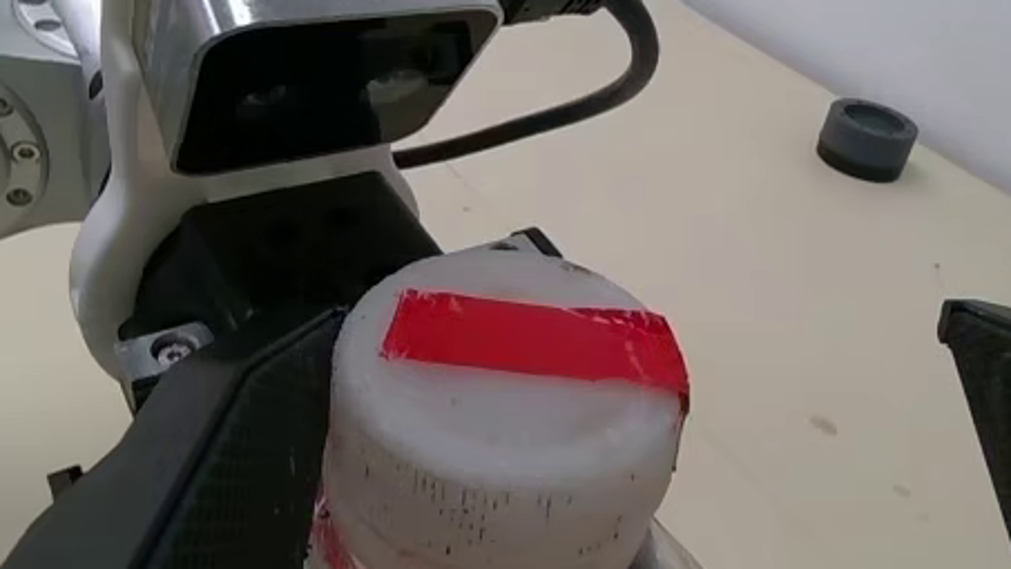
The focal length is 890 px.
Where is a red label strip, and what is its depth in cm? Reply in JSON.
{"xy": [445, 329], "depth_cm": 10.0}
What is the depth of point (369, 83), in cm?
12.3
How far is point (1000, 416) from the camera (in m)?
0.091
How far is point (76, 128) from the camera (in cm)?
18.1
